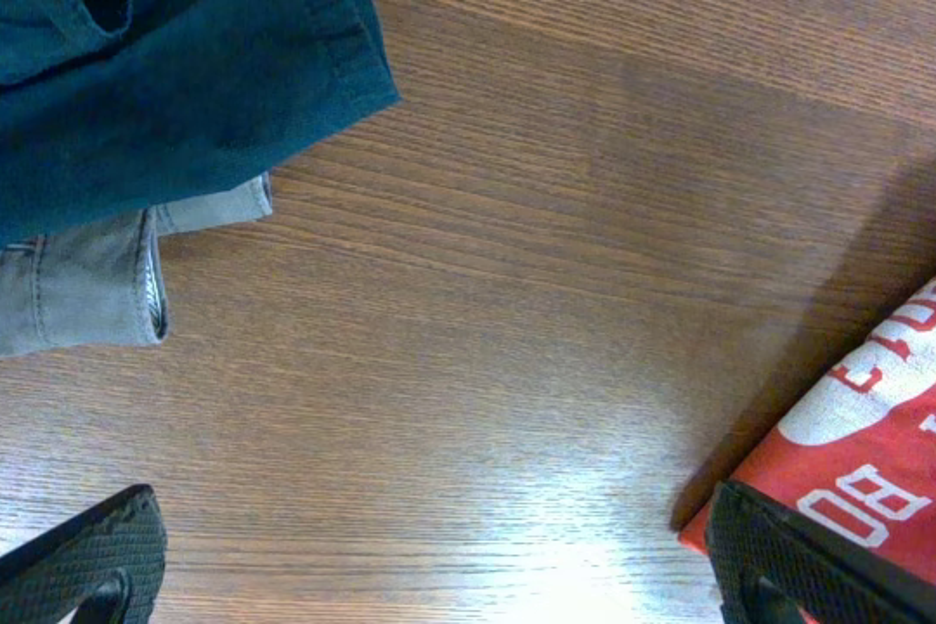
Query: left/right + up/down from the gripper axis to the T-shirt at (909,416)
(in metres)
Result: right 0.23 m, down 0.09 m
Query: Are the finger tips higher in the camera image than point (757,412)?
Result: no
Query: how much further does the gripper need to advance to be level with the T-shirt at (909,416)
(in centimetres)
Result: 15 cm
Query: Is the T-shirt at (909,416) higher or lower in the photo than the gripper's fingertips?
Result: higher
